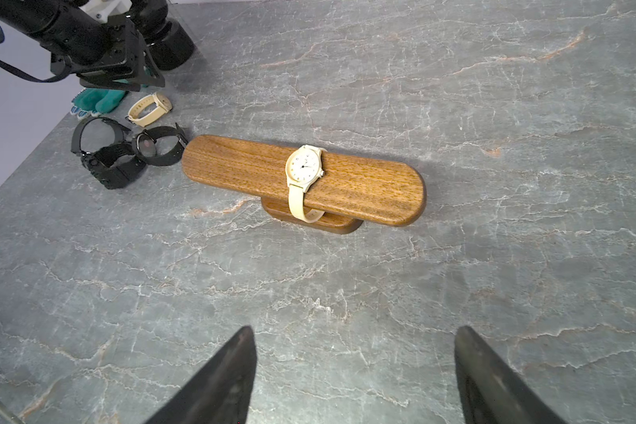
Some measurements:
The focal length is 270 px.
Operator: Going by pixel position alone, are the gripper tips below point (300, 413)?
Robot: No.
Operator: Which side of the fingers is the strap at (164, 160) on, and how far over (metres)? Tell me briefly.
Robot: Roughly 0.280 m left for the strap at (164, 160).
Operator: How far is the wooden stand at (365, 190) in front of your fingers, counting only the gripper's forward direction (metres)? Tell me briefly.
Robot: I'd say 0.135 m.
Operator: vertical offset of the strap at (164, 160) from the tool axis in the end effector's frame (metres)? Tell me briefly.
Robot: The gripper should go 0.047 m down.
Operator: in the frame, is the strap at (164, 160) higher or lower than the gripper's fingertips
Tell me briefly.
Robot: The strap at (164, 160) is higher in the frame.
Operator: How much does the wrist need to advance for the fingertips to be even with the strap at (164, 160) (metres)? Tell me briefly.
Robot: 0.305 m in the pointing direction.
